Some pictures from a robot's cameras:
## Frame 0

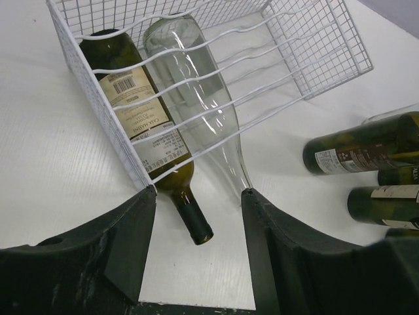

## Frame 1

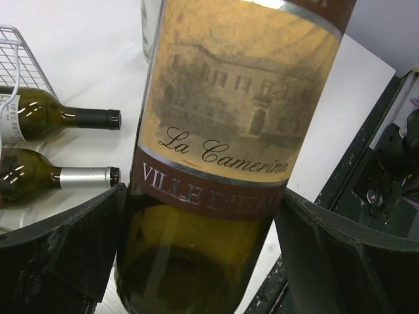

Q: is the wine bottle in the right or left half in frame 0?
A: Right
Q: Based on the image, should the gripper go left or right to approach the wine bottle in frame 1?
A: Left
